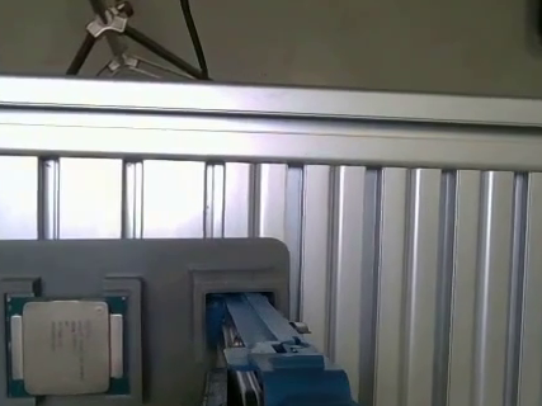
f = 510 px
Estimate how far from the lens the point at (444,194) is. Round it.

27 centimetres

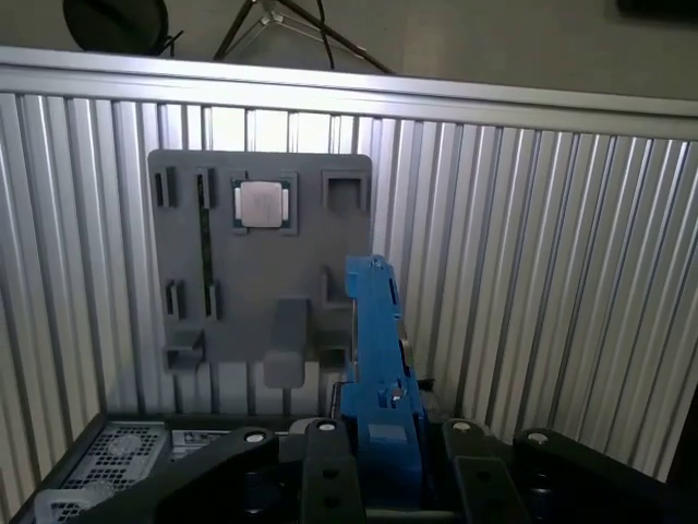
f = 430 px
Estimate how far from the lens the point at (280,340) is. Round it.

34 centimetres

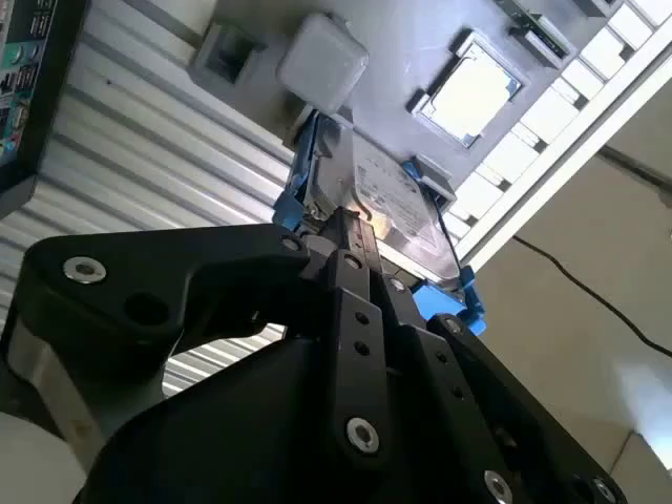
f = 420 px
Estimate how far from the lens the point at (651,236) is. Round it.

125 centimetres

